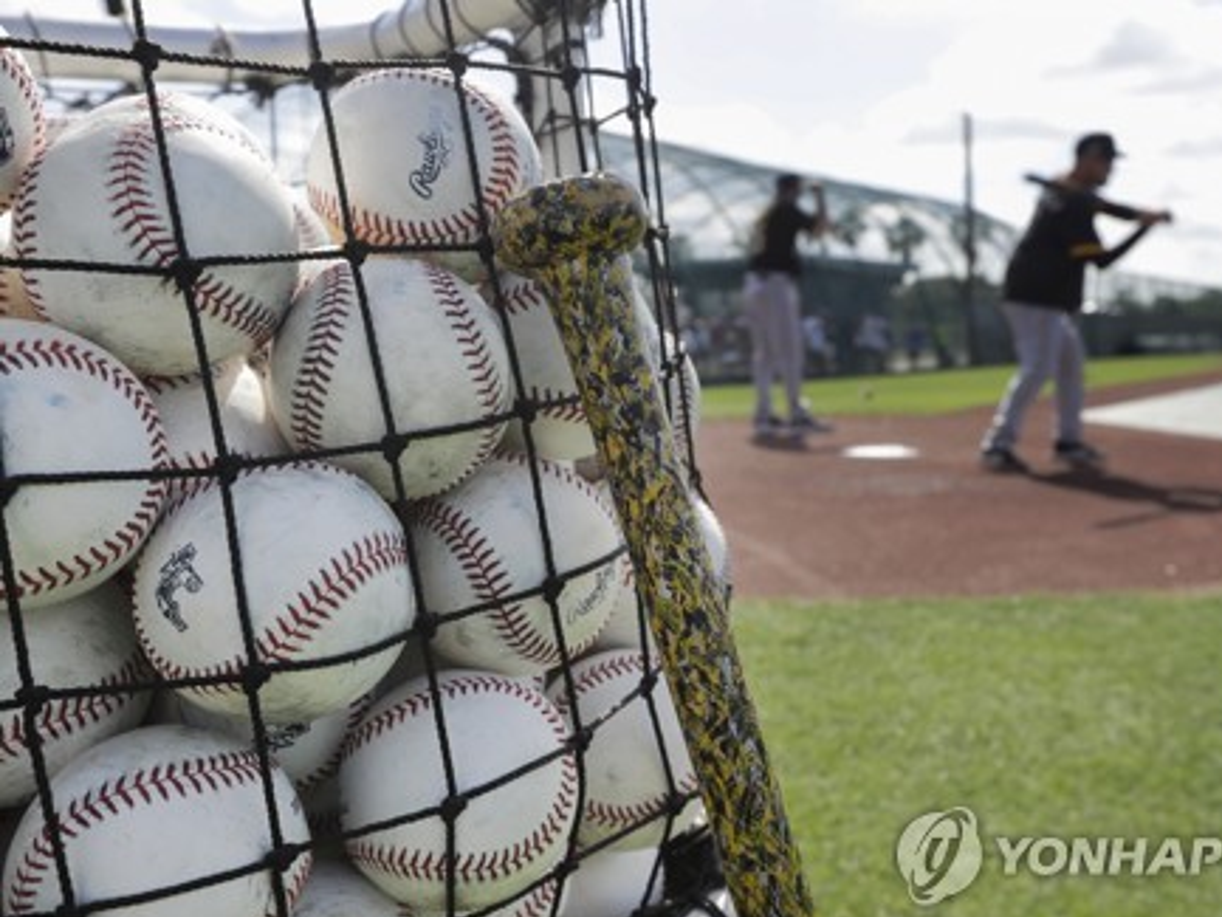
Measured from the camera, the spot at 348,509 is 500 mm away.
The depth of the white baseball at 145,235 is 497 mm.
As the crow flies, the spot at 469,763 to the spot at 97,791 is 92 mm.
